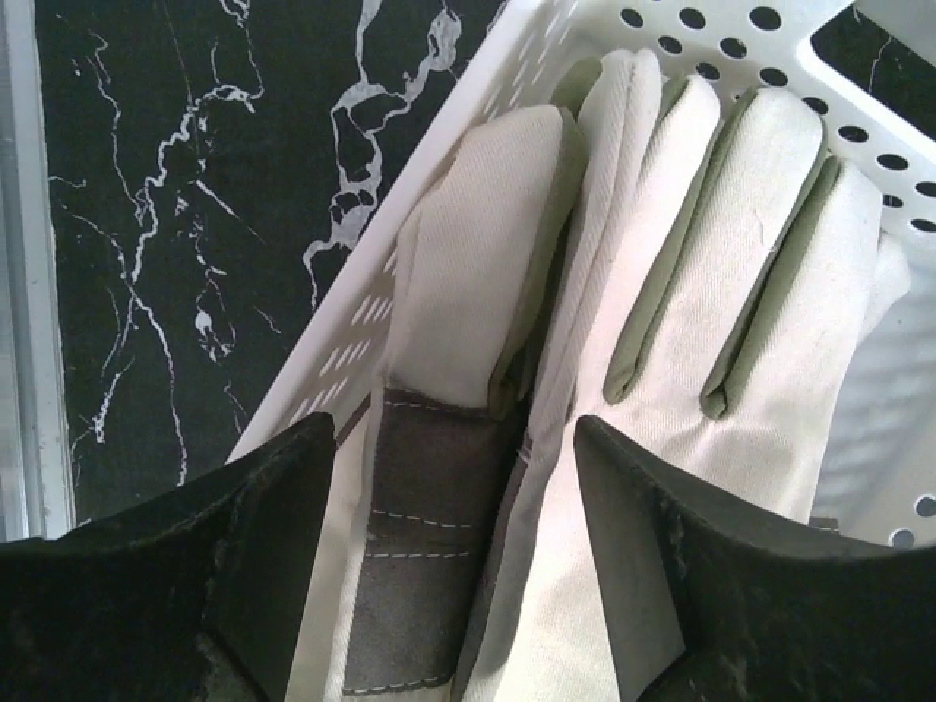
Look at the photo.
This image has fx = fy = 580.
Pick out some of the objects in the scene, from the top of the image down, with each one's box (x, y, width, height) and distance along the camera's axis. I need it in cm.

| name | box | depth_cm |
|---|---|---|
| white work glove | [497, 89, 411, 613] | 17.0 |
| white work glove | [325, 105, 263, 597] | 12.8 |

